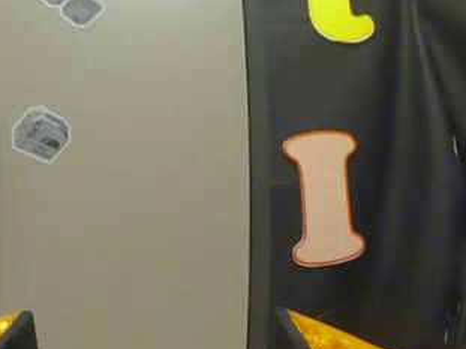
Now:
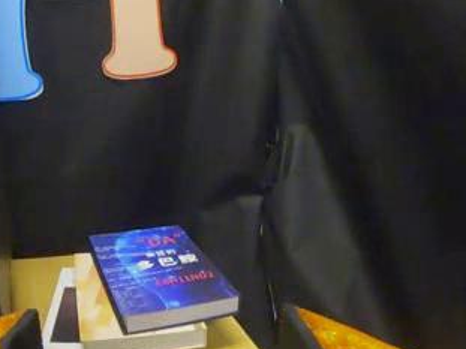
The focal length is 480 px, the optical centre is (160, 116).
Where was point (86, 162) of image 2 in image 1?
hidden
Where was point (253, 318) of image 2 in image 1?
out of view
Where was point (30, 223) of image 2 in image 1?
out of view
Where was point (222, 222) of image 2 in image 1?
out of view
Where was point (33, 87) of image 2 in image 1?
hidden
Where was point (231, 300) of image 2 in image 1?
out of view
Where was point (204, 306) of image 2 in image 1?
out of view
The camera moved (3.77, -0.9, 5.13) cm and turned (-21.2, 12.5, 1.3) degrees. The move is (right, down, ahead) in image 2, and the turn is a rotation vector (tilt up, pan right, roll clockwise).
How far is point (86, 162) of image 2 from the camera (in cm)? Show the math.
Same point in image 1: hidden, so can't triangulate
Estimated depth ≈ 77.2 cm
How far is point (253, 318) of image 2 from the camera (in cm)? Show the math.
Same point in image 1: out of view, so can't triangulate
Estimated depth ≈ 87.0 cm
